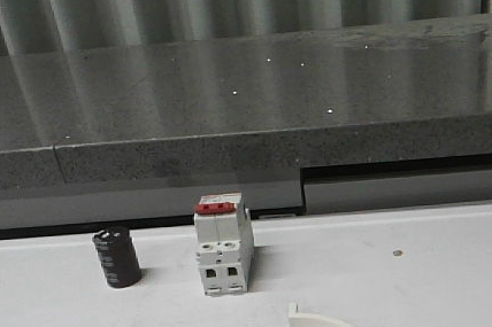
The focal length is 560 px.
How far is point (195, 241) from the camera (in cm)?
55.9
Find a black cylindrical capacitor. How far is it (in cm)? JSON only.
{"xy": [117, 257], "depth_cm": 48.2}
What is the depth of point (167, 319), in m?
0.447
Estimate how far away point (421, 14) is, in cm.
106.5
